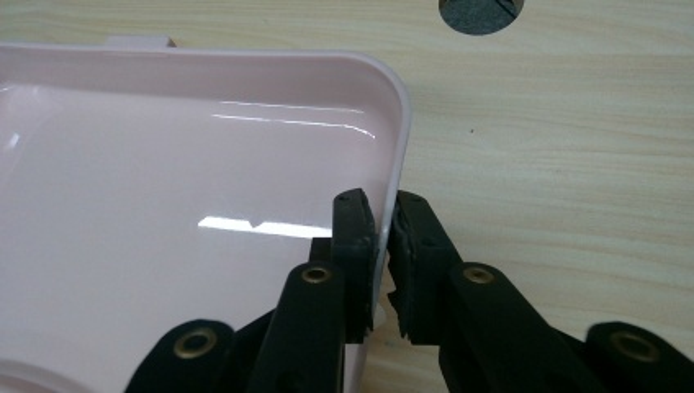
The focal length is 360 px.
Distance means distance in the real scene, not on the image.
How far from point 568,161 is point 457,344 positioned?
6.28 inches

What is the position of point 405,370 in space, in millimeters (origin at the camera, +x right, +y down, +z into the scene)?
(30, 88, 178)

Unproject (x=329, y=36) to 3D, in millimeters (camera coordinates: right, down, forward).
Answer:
(-11, -105, 235)

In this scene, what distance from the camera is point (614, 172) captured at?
0.579ft

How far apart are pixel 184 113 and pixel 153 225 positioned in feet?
0.198

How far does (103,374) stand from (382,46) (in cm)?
23.0

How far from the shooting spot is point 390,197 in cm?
10.0

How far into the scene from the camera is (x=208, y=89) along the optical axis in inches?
7.00

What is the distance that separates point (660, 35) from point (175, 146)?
261 mm

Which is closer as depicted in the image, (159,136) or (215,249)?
(215,249)

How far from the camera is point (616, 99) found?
0.184 m

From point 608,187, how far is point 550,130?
0.130 ft

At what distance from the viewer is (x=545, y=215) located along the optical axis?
18.0 cm

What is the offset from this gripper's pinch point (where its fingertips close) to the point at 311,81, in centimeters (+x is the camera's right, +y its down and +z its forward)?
(-2.4, -5.7, 4.2)

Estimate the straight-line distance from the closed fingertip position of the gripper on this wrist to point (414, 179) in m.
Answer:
0.094

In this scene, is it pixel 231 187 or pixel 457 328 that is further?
pixel 231 187

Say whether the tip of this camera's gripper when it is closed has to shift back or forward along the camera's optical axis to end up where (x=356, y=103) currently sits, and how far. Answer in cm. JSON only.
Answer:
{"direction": "forward", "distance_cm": 4.9}

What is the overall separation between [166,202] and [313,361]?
0.154 m

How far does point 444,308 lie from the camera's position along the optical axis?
72 millimetres

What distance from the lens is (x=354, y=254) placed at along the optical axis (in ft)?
0.254

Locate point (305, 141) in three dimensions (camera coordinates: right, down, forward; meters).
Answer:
(-0.019, -0.026, 0.169)

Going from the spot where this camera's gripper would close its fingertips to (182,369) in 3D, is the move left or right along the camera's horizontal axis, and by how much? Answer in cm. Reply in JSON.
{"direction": "left", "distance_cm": 3.3}

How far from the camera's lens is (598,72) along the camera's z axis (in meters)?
0.189

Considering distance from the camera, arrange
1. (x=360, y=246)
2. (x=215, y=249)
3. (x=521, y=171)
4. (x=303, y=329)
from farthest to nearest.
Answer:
(x=521, y=171) > (x=215, y=249) > (x=360, y=246) > (x=303, y=329)

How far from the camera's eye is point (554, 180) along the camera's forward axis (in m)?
0.182

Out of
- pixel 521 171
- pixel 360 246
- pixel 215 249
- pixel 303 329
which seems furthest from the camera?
pixel 521 171
